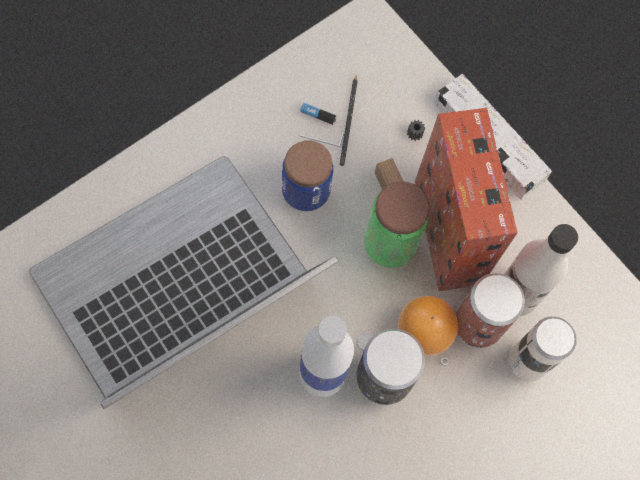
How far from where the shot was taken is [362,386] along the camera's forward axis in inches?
49.15

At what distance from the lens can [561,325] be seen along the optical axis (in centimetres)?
118.1

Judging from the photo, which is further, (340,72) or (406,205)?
(340,72)

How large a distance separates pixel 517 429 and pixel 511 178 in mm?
337

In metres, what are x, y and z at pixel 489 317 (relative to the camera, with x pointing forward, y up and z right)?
(1.193, -0.093, 0.203)

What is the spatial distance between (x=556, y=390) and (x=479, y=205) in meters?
0.300

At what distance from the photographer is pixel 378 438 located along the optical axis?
1.260m

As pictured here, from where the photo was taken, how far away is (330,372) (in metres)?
1.141

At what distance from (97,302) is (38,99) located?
127.0 centimetres

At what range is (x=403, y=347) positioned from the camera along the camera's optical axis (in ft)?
3.897

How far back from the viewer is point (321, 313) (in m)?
1.311

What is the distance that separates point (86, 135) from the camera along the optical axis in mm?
2394

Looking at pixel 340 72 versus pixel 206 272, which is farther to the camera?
pixel 340 72

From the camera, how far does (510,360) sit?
128.6 centimetres

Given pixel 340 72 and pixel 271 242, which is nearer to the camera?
pixel 271 242

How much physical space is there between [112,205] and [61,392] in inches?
10.19

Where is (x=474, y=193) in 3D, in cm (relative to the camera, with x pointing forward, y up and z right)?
(115.4, 5.4, 17.9)
